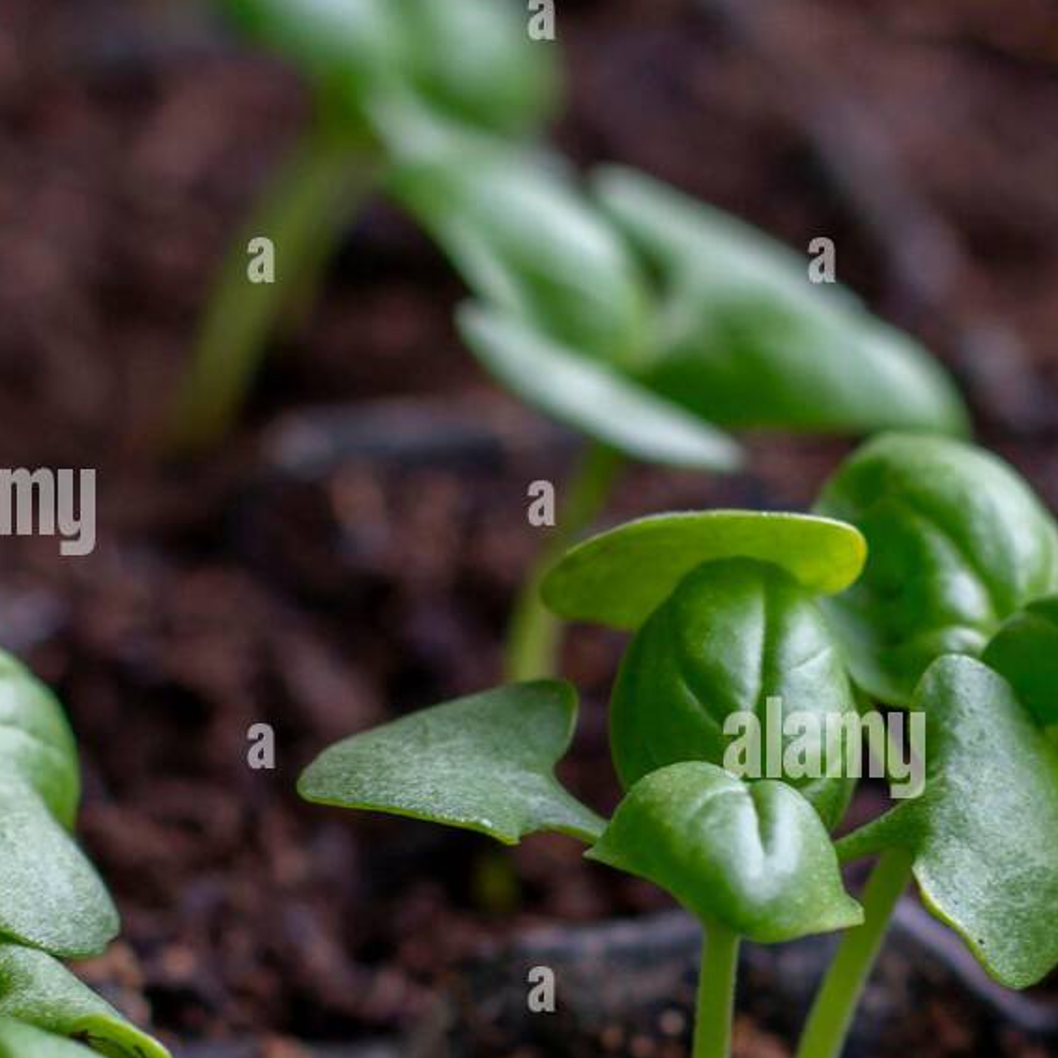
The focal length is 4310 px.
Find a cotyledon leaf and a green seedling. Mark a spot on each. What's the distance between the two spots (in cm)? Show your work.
Cotyledon leaf: at (989, 827), depth ≈ 13.2 cm
Green seedling: at (806, 741), depth ≈ 13.3 cm
Offset in the image plane ≈ 0.6 cm
Depth offset = 13.3 - 13.2 = 0.1 cm
Straight-line distance = sqrt(offset in the image plane^2 + depth offset^2) = sqrt(0.6^2 + 0.1^2) = 0.6 cm
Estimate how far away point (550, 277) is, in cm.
16.9
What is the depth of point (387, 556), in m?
0.206
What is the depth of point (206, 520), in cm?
21.1
